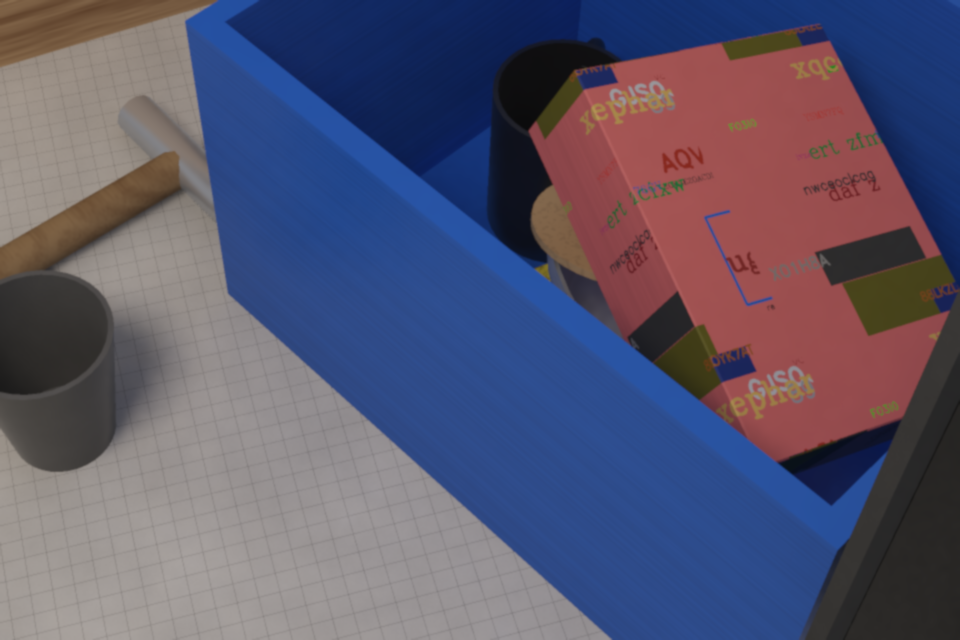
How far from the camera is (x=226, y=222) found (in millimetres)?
905

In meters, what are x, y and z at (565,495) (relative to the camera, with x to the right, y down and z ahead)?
(0.041, 0.084, 0.786)

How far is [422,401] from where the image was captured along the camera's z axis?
0.848 m

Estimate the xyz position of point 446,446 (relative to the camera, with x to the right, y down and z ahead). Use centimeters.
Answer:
(-1.8, 6.7, 85.9)

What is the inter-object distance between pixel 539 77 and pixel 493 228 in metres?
0.096

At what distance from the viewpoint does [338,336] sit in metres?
0.881

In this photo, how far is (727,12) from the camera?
0.943 metres

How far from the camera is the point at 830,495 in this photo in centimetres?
89.7

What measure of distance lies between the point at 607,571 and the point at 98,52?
521mm

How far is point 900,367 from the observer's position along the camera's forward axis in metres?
0.760

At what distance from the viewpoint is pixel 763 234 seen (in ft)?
2.505

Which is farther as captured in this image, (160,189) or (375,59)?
(160,189)

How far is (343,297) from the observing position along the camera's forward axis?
2.773ft

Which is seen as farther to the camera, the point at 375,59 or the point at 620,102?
the point at 375,59

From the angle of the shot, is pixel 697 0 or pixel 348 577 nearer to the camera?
pixel 348 577

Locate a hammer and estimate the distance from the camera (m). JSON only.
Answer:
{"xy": [120, 195], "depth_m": 0.981}

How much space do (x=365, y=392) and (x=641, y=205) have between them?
226 mm

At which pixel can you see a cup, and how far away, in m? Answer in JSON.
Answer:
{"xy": [49, 357], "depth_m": 0.905}

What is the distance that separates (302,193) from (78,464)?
0.692 feet
